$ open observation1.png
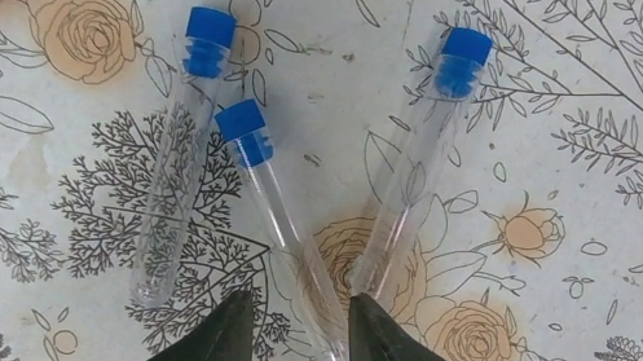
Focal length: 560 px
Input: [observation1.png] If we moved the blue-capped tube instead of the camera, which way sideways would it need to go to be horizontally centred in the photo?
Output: Right.
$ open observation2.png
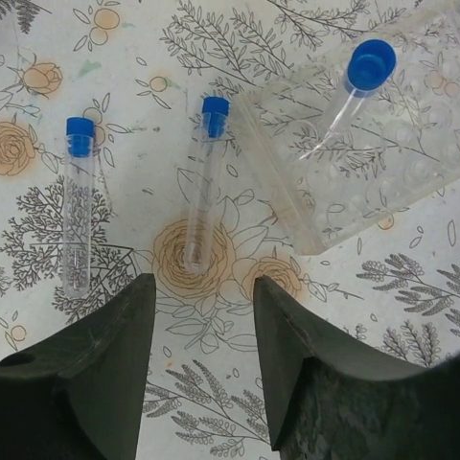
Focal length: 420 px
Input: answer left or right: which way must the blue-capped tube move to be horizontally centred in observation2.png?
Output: Right.
